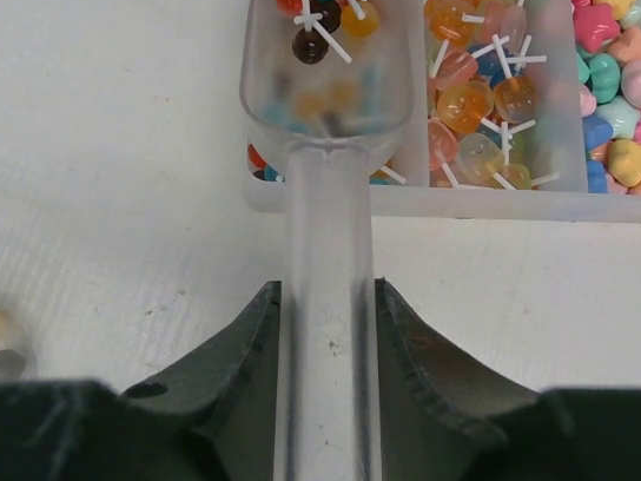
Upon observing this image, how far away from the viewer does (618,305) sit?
0.874 ft

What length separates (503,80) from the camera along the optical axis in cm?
24.1

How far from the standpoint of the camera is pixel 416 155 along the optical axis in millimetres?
209

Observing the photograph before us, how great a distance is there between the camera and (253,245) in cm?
24.4

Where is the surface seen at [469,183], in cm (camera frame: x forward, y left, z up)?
(23.2, -6.9, 2.6)

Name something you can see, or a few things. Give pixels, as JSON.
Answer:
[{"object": "clear scoop", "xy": [326, 122]}, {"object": "divided clear box", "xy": [541, 208]}]

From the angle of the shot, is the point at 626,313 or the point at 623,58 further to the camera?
the point at 626,313

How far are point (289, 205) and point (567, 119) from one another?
152 mm

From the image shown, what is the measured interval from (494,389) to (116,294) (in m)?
0.198

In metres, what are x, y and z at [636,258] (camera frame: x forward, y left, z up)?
(0.272, -0.173, -0.010)

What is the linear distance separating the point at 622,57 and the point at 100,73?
0.838ft

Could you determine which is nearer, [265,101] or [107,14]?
[265,101]

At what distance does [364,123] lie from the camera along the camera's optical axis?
0.520ft

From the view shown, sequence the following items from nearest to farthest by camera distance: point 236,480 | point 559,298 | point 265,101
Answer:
point 236,480
point 265,101
point 559,298

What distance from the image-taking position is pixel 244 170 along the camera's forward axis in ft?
0.814

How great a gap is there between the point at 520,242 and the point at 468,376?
20.2 cm

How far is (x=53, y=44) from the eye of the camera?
24.4 cm

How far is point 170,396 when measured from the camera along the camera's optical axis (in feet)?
0.231
